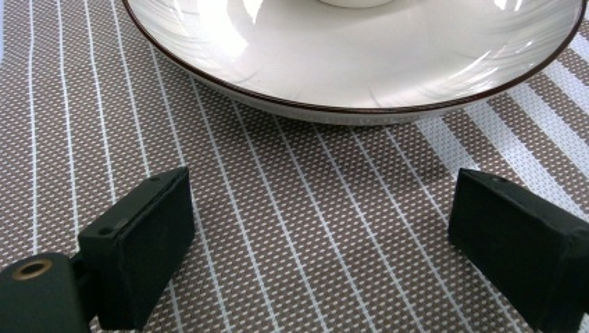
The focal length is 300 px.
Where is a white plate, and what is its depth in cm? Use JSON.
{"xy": [347, 63], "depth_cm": 12.5}
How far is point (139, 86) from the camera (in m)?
0.127
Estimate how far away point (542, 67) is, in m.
0.090
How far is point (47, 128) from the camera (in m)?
0.117
